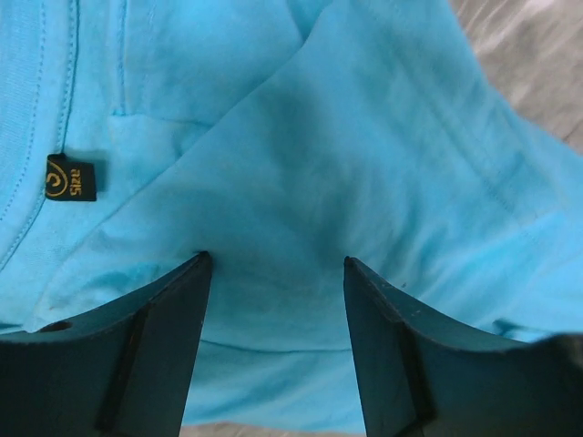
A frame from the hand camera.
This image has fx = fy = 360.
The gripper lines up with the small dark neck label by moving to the left.
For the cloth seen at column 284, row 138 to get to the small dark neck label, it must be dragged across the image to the left.
